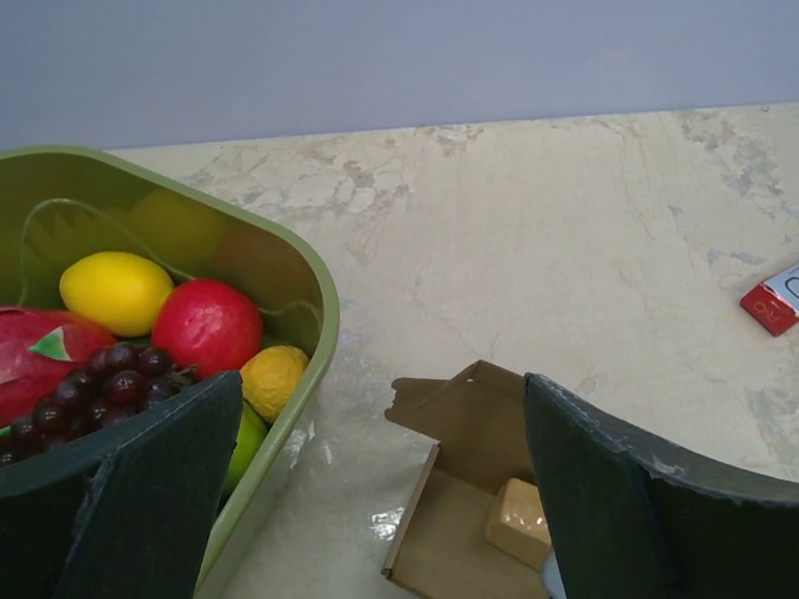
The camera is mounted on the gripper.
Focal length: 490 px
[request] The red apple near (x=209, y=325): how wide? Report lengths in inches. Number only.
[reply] 2.8
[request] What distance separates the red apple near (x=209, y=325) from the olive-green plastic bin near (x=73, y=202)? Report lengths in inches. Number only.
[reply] 5.8
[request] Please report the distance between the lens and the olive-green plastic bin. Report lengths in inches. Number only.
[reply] 14.4
